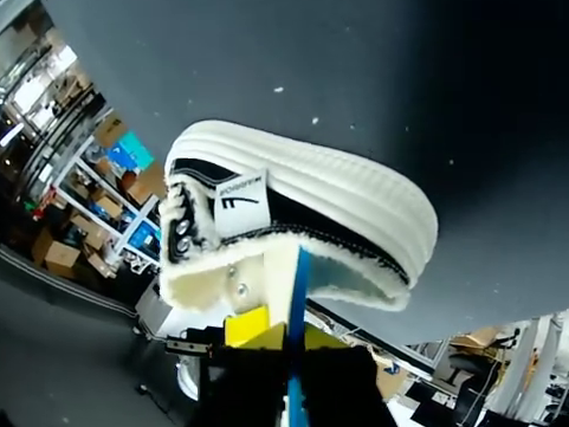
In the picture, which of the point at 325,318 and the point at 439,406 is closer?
the point at 325,318

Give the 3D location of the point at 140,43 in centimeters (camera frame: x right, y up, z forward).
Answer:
(-11.5, 13.7, 13.7)

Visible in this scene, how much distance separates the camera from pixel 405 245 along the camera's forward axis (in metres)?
0.10

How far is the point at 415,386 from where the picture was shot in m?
2.07

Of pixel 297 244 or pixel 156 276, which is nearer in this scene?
pixel 297 244

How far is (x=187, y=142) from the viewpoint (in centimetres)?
19.4

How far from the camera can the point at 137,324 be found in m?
3.35

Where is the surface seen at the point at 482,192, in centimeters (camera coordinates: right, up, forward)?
(8.2, 1.0, 7.9)

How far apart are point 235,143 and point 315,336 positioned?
0.420ft

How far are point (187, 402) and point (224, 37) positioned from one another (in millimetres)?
4164

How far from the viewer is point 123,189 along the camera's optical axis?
8.116ft

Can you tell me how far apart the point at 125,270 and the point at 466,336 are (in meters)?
4.10

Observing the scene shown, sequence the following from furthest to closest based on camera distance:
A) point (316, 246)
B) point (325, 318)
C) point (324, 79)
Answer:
1. point (325, 318)
2. point (316, 246)
3. point (324, 79)

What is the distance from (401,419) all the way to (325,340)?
3.39 meters

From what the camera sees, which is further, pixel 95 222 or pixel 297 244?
pixel 95 222

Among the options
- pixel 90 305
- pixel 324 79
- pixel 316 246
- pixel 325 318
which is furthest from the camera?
pixel 90 305

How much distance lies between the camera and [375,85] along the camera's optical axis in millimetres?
79

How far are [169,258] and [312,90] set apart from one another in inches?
5.06

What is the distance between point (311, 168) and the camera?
127 millimetres

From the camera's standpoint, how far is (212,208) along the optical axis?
157 mm

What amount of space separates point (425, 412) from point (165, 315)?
3.87 meters

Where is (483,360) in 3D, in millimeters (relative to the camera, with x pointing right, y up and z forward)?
(1693, -1219, 1314)

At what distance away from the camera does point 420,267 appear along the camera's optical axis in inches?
4.32
